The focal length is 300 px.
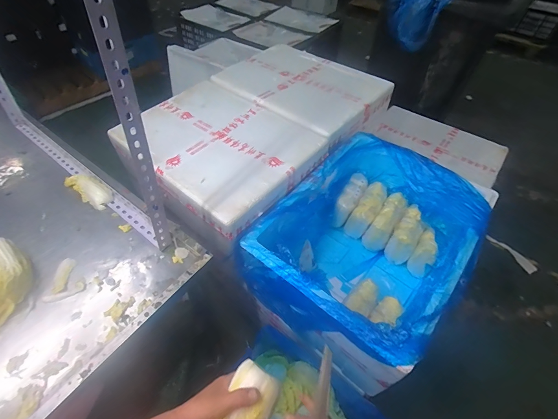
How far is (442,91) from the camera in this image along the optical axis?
166.0 cm

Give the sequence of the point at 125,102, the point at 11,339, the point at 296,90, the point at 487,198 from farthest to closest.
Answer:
the point at 296,90 → the point at 487,198 → the point at 11,339 → the point at 125,102

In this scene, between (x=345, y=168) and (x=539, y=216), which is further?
(x=539, y=216)

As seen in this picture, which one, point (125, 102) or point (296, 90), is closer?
point (125, 102)

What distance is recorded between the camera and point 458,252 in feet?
2.41

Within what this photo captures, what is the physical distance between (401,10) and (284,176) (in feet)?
3.70

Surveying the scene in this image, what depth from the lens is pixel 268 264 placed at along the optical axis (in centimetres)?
73.0

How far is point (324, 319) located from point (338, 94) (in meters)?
0.78

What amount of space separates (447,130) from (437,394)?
46.47 inches

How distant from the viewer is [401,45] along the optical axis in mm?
1449

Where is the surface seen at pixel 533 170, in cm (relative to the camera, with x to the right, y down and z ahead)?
(161.7, -25.0, 202.5)

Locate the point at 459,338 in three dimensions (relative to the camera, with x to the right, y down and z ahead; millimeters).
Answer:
(816, 582, 1452)

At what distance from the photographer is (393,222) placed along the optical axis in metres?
0.98

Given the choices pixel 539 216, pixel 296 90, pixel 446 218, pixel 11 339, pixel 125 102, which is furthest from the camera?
pixel 539 216

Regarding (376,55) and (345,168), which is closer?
(345,168)

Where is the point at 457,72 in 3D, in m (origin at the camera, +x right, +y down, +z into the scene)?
(0.919, -0.708, 1.597)

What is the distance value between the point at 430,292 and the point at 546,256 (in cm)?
141.2

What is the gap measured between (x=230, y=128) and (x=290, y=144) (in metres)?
0.22

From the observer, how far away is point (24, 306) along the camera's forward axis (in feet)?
1.90

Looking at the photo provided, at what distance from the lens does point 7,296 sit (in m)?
0.57

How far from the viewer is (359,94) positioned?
109.9 cm

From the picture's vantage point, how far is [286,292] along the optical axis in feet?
2.49

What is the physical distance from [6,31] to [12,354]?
233.0 centimetres
